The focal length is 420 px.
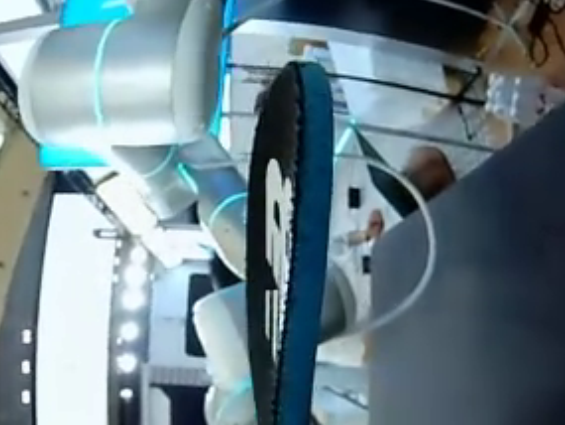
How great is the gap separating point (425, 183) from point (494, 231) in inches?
32.74

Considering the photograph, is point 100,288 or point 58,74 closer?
point 58,74

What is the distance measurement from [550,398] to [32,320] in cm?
723.4

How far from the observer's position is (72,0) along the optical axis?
129.0 centimetres

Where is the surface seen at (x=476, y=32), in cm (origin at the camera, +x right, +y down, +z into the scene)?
(96.0, -95.5, 184.4)

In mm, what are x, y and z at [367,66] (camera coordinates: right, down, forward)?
(397, -712, 1910)

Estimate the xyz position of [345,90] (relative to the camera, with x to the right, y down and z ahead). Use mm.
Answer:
(330, -659, 2167)

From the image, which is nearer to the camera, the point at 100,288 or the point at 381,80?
the point at 381,80

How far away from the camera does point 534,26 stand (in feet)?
4.645

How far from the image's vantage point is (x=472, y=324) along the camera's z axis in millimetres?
548

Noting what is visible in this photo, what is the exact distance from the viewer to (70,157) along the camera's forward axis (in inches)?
50.08

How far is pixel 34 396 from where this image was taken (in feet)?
18.645

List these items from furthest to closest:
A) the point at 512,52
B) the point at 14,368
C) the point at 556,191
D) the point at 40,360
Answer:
the point at 40,360
the point at 14,368
the point at 512,52
the point at 556,191

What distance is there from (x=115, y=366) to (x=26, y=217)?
2.817m

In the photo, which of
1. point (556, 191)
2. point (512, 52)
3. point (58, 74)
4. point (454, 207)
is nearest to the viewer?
point (58, 74)

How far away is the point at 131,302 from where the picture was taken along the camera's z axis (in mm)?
6513

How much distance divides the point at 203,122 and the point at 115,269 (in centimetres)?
664.7

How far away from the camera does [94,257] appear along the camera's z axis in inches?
247.55

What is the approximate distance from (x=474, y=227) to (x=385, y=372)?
1.478 feet

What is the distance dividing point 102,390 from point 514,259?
693.3cm

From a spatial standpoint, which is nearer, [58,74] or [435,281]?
[58,74]

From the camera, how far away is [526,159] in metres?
0.461

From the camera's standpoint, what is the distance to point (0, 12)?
2243 mm
